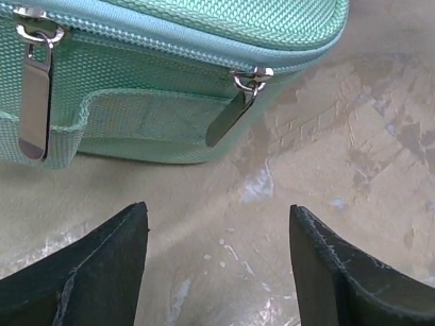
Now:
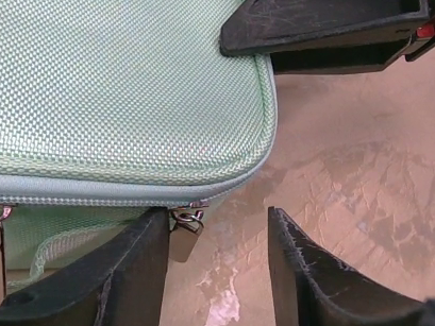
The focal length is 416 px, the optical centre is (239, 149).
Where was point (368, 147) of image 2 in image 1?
[397, 57]
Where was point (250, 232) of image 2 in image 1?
[283, 119]
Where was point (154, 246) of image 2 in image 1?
on the gripper
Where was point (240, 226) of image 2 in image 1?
[274, 113]
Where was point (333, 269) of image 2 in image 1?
on the gripper
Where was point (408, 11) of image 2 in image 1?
out of view
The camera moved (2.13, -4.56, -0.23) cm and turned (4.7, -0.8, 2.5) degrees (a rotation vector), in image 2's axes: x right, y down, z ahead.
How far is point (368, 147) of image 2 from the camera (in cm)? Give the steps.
Match in image 1: (397, 57)
Lens distortion: small
Without the rotation = (397, 57) rotated by (-4.7, 0.8, -2.5) degrees = (398, 85)
Parallax in y = 85 − 147 = -62 px
Pixels from centre = 85 − 149 = -64 px
Depth = (focal length × move down − pixels from centre × move ahead) ÷ parallax = (416 × (-4.56) − (-64) × (-0.23)) ÷ (-62) = (-1896.96 − 14.72) ÷ (-62) = -1911.68 ÷ (-62) = 30.8 cm
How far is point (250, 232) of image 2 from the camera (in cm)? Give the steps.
Match in image 1: (283, 119)
Lens distortion: small
Without the rotation = (283, 119) rotated by (-4.7, 0.8, -2.5) degrees = (288, 151)
Parallax in y = 151 − 232 = -81 px
Pixels from centre = 151 − 149 = 2 px
Depth = (focal length × move down − pixels from centre × move ahead) ÷ parallax = (416 × (-4.56) − 2 × (-0.23)) ÷ (-81) = (-1896.96 − (-0.46)) ÷ (-81) = -1896.5 ÷ (-81) = 23.4 cm
